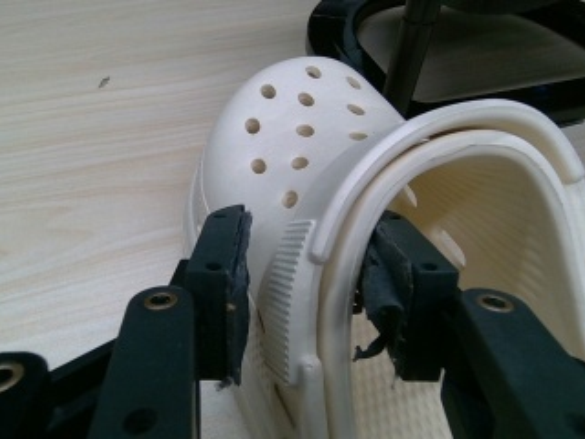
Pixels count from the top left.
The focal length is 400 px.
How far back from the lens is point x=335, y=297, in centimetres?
It's roughly 8.6 cm from the lens.
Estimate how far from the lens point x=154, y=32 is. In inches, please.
Close to 13.3 in.
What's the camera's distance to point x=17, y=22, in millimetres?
Somewhere near 342 mm.
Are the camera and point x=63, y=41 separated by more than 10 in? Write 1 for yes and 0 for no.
1
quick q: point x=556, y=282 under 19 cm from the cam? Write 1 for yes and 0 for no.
1
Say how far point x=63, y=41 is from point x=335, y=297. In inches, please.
About 14.0 in apart.
